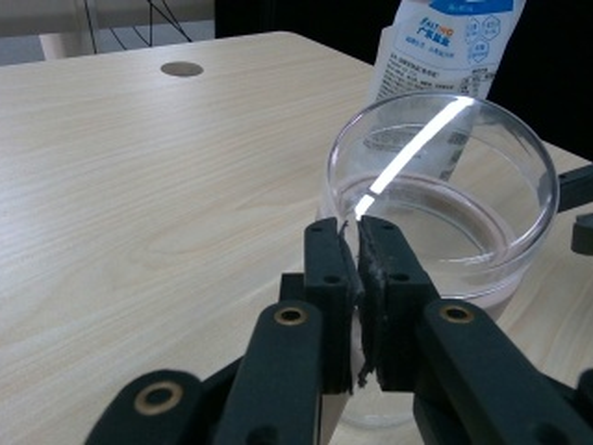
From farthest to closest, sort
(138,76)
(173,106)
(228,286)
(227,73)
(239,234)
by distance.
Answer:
(227,73)
(138,76)
(173,106)
(239,234)
(228,286)

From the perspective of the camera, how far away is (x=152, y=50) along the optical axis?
1.743 feet

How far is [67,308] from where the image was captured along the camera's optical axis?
8.47 inches

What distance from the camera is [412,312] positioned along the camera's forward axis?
0.251ft

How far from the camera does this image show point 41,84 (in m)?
0.41

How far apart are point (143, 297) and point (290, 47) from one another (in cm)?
51.8

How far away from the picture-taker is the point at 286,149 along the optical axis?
1.223ft

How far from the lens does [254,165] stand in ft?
1.13

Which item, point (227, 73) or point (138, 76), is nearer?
point (138, 76)

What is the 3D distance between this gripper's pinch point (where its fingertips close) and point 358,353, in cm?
3.4

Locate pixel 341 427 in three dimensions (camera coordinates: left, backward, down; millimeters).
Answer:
(-21, -182, 94)

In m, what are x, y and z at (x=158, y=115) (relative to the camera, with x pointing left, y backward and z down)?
(0.133, -0.392, -0.103)

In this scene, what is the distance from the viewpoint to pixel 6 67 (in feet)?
1.41

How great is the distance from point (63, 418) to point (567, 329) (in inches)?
10.82

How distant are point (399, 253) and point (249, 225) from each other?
20.2cm

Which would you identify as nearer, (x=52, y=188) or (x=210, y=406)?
(x=210, y=406)

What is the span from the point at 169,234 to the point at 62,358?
0.315ft

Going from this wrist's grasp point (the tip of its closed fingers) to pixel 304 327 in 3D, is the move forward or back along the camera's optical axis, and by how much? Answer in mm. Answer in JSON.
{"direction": "back", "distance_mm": 43}

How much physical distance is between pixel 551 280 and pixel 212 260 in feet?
0.76

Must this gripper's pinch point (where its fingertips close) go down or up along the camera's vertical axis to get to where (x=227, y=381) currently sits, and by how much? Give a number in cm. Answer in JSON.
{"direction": "down", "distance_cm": 1.9}

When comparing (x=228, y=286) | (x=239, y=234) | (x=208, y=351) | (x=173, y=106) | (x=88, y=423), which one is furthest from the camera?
(x=173, y=106)

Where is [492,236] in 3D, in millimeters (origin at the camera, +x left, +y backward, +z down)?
(-76, -152, 5)

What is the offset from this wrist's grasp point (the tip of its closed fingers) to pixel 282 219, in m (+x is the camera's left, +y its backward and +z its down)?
(0.026, -0.181, -0.008)

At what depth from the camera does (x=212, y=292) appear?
0.768 ft

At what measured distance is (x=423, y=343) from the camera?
0.228 feet

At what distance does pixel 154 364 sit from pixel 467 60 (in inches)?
9.18

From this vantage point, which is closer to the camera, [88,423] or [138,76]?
[88,423]
